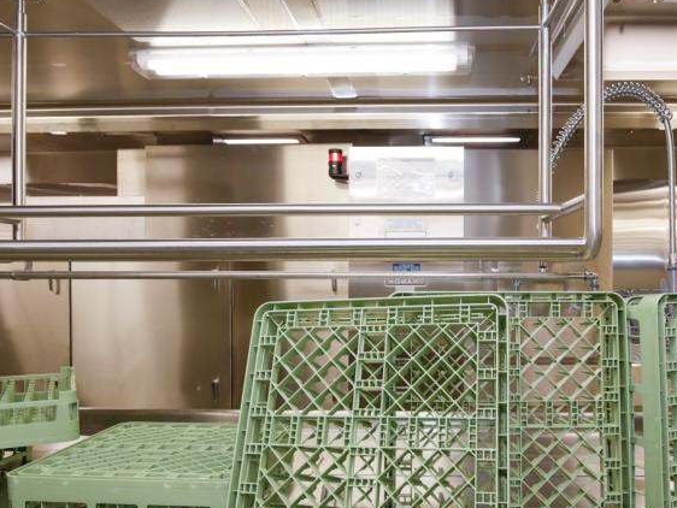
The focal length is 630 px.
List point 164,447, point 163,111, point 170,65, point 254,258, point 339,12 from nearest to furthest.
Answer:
point 254,258 → point 164,447 → point 339,12 → point 170,65 → point 163,111

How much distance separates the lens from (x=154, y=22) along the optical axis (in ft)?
6.32

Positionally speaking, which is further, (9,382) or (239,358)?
(239,358)

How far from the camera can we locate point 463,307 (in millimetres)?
847

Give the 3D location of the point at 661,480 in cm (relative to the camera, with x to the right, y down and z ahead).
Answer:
(47, 33, 87)

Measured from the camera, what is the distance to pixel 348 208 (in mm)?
977

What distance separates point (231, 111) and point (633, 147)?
7.42 feet

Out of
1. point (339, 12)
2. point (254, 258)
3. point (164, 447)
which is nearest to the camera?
point (254, 258)

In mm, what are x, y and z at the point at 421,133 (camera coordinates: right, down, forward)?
(453, -650, 3467)

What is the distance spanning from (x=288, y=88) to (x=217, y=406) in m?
1.69

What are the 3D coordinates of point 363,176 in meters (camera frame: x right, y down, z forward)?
(0.11, -0.33, 2.76)

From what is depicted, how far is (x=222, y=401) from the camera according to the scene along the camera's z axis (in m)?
3.34

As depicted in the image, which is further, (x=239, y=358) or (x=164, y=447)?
(x=239, y=358)

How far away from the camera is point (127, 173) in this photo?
12.5 feet

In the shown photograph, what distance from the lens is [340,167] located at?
335cm

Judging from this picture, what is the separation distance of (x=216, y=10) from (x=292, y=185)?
1.68m

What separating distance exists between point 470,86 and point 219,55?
106cm

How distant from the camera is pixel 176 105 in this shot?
300cm

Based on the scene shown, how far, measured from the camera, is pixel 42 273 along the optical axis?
63.6 inches

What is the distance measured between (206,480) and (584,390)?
58 cm

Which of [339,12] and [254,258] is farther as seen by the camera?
[339,12]

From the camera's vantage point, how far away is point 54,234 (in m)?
3.58

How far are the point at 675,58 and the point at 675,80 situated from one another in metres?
0.06
